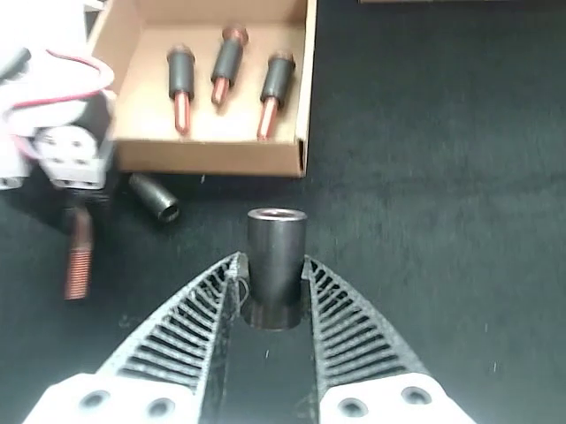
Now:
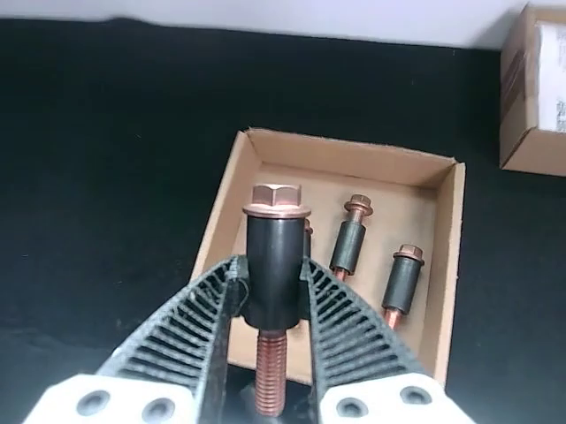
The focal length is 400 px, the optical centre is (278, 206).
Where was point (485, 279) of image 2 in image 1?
[351, 78]
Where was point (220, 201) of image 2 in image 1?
[103, 31]
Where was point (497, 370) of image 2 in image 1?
[366, 137]
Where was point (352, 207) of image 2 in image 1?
[229, 32]
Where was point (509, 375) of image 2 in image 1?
[377, 138]
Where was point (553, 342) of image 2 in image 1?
[410, 109]
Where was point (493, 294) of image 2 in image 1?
[358, 87]
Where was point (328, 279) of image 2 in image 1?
on the gripper
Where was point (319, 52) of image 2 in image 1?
out of view
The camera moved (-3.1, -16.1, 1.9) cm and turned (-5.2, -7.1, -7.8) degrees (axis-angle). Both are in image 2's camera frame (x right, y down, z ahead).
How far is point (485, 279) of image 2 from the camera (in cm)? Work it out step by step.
In image 1: (351, 78)
Lens distortion: small
Corrected for the turn = (351, 78) rotated by (5.2, 7.1, 7.8) degrees = (428, 47)
Disparity in y = 47 - 279 = -232 px
Pixels from centre = 47 - 206 = -159 px
Depth = (focal length * move down - pixels from centre * move ahead) / disparity = (400 * (-16.1) - (-159) * 1.9) / (-232) = (-6440 - (-302.1)) / (-232) = -6137.9 / (-232) = 26.5 cm
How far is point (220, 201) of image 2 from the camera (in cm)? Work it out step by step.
In image 1: (103, 31)
Lens distortion: small
Corrected for the turn = (103, 31) rotated by (5.2, 7.1, 7.8) degrees = (180, -25)
Disparity in y = -25 - 201 = -226 px
Pixels from centre = -25 - 206 = -231 px
Depth = (focal length * move down - pixels from centre * move ahead) / disparity = (400 * (-16.1) - (-231) * 1.9) / (-226) = (-6440 - (-438.9)) / (-226) = -6001.1 / (-226) = 26.6 cm
